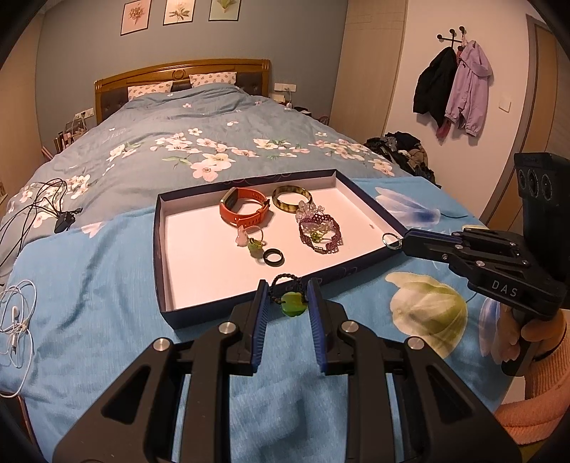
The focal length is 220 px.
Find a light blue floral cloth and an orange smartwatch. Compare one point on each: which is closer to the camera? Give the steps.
Light blue floral cloth: pixel (117, 286), depth ≈ 17.7 cm
Orange smartwatch: pixel (230, 198), depth ≈ 28.7 cm
Comparison: 17.7 < 28.7
Closer to the camera: light blue floral cloth
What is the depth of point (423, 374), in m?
0.049
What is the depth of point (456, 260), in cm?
12.2
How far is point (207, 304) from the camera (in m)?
0.157
